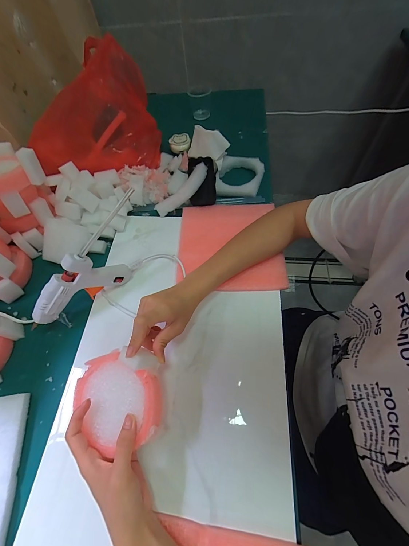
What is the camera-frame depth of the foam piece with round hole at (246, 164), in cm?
49.7
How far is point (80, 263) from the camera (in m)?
0.330
